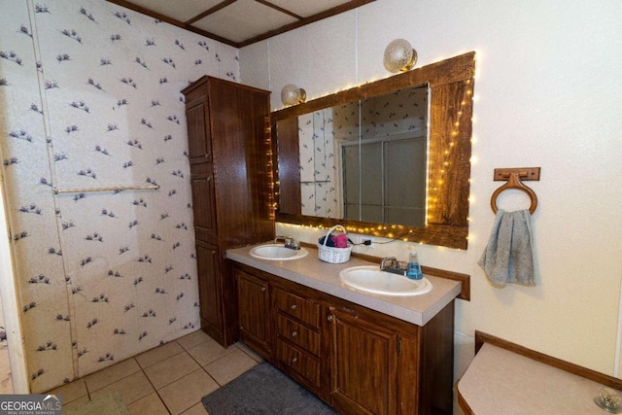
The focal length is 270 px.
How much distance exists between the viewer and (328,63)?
81.3 inches

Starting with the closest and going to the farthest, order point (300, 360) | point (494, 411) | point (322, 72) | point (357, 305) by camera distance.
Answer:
point (494, 411) → point (357, 305) → point (300, 360) → point (322, 72)

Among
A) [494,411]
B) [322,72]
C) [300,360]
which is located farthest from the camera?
[322,72]

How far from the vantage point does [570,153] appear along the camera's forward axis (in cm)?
120

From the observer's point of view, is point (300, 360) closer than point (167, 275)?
Yes

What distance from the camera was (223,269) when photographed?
7.42ft

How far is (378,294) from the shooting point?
53.5 inches

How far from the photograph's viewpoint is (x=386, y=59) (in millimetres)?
1633

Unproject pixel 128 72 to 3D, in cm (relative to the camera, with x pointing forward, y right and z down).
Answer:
(212, -141, -104)

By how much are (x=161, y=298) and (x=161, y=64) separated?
1.99 m

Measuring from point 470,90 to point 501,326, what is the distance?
1.23 meters

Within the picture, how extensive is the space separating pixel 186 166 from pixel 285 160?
2.93 feet

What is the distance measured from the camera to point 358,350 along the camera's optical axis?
1458 millimetres

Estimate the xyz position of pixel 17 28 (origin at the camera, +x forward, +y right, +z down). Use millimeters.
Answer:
(1693, -1806, -1102)

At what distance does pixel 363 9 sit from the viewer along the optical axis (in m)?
1.83

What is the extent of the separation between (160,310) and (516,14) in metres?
3.10

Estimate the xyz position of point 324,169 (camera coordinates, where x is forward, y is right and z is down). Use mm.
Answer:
(2174, 104, -300)

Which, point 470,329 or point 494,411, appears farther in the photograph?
point 470,329

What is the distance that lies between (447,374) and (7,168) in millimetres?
2867

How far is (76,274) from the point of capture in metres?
1.95

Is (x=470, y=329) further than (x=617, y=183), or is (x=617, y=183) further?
(x=470, y=329)

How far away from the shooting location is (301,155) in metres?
2.34

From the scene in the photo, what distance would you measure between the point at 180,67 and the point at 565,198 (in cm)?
282
